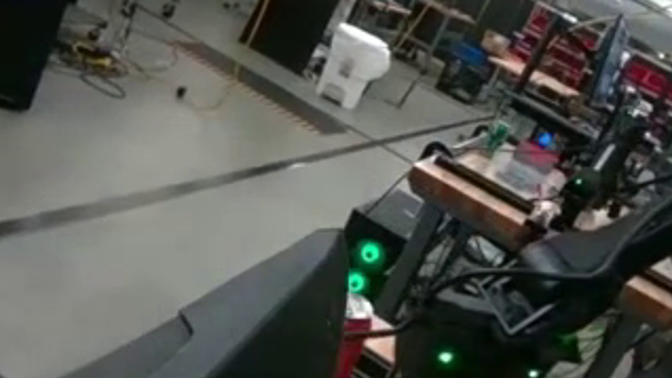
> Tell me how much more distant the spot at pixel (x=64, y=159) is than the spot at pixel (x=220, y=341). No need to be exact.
3.0m
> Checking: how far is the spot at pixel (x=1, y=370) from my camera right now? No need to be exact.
1.9m
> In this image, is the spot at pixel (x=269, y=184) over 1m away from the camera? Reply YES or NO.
YES
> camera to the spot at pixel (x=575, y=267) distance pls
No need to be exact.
0.5m
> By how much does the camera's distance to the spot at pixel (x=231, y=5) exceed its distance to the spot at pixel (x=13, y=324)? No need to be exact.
4.6m
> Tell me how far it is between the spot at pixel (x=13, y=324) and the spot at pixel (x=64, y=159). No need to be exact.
1.1m
